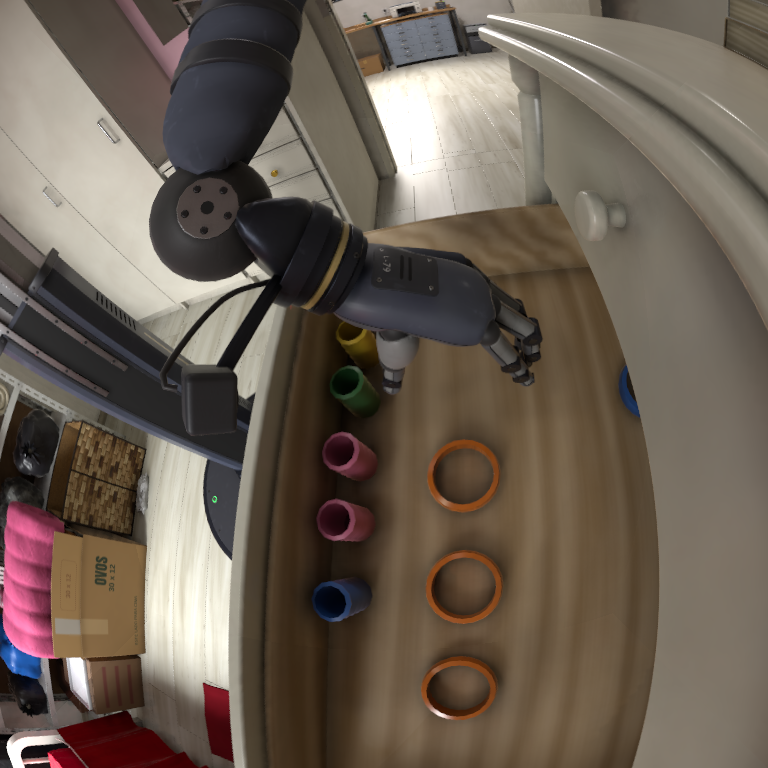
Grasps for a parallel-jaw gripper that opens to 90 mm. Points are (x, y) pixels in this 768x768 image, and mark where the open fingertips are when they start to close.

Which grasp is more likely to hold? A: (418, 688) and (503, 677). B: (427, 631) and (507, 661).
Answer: A

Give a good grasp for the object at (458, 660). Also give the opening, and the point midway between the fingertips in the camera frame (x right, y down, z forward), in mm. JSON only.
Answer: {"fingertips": [[416, 677], [504, 691]], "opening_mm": 90, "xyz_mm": [75, 295, 233]}

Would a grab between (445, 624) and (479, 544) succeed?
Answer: Yes

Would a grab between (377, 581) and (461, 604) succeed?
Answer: No

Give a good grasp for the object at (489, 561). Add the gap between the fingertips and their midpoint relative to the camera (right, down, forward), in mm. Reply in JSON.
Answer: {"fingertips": [[425, 566], [505, 604]], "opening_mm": 90, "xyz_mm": [78, 196, 282]}

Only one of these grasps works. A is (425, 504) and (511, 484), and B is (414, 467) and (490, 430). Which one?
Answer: A

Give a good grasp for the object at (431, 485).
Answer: [[424, 494], [504, 458]]

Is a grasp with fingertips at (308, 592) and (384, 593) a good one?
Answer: No

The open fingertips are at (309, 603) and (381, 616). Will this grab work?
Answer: No

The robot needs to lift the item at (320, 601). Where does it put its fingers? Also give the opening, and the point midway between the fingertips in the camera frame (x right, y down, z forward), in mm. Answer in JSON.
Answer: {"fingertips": [[350, 628], [352, 567]], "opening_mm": 64, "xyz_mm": [-31, 207, 282]}

